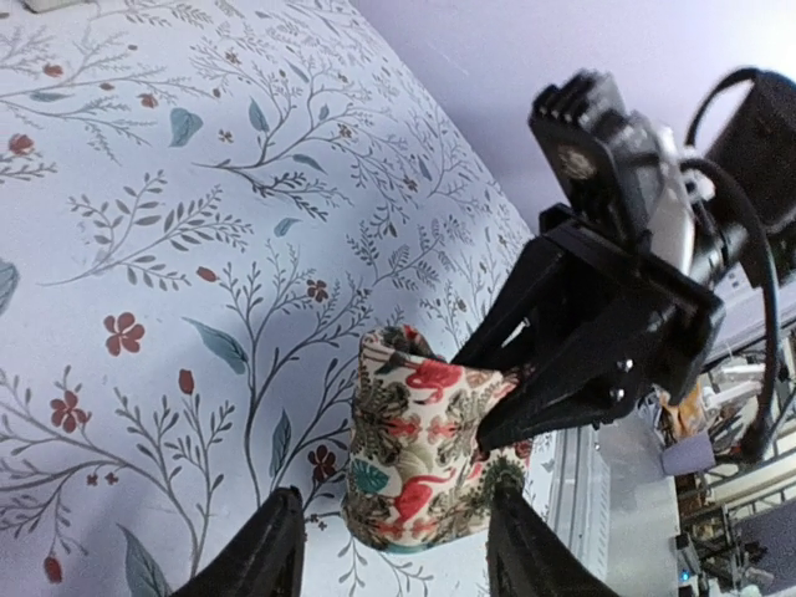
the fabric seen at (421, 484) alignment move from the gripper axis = 8 mm to the right / 22 mm down
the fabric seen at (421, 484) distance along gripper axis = 25 mm
